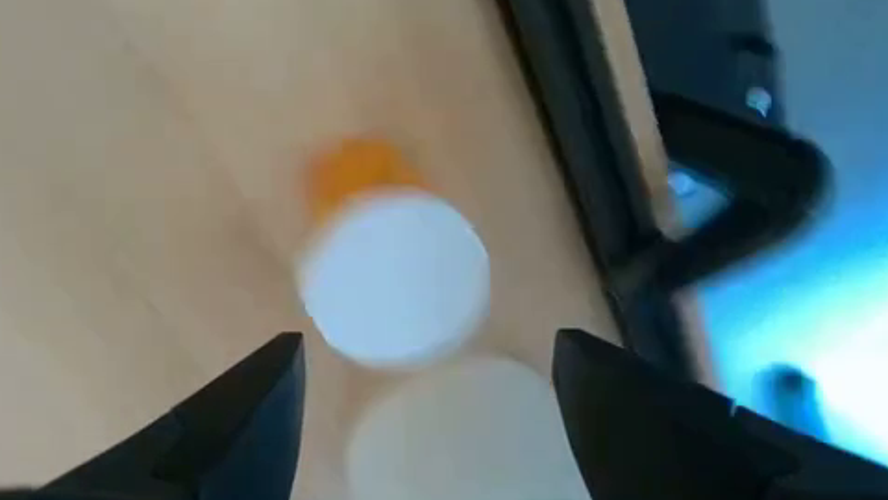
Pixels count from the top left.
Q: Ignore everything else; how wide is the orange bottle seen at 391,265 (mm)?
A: about 43 mm
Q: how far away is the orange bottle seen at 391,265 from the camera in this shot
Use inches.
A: about 5.6 in
